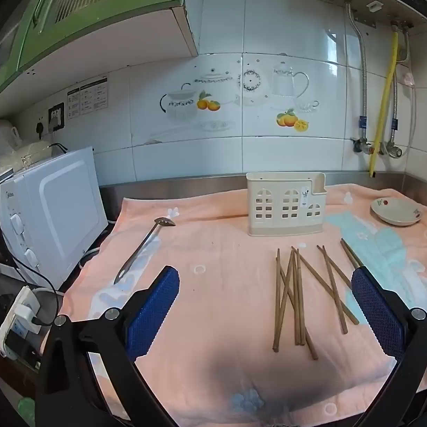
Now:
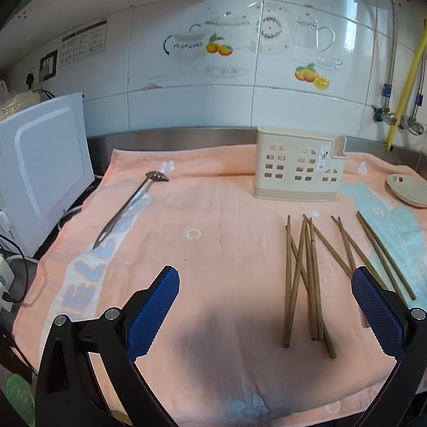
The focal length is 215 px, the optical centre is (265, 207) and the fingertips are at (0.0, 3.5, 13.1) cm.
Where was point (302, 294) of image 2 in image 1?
[289, 311]
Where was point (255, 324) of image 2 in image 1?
[251, 337]
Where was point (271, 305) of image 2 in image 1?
[264, 322]
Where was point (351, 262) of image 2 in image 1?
[333, 284]
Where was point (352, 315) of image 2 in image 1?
[333, 325]
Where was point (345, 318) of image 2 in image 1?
[326, 328]
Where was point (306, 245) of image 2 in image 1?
[293, 272]
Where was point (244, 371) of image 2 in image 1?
[242, 372]
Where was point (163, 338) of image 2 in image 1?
[178, 356]
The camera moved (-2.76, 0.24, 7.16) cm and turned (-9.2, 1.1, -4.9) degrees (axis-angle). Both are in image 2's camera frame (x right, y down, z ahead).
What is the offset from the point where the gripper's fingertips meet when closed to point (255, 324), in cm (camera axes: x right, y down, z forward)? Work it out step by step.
Same point in image 1: (251, 337)
Lens distortion: too large to triangulate
Estimated depth ≈ 21.8 cm
Right of the camera ≈ -1.1 cm
Down from the camera ≈ 13.2 cm
Offset = (right, down, depth) − fingertips = (-1.1, 13.2, 21.8) − (0.0, 3.5, 13.1) = (-1.1, 9.7, 8.7) cm
Would the fingertips close on that exact spot? no
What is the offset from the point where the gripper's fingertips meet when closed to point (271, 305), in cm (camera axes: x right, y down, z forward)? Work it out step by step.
Same point in image 1: (264, 322)
Lens distortion: too large to triangulate
Estimated depth ≈ 24.2 cm
Right of the camera ≈ 0.8 cm
Down from the camera ≈ 11.8 cm
Offset = (right, down, depth) − fingertips = (0.8, 11.8, 24.2) − (0.0, 3.5, 13.1) = (0.8, 8.3, 11.1) cm
Would the fingertips close on that exact spot? no
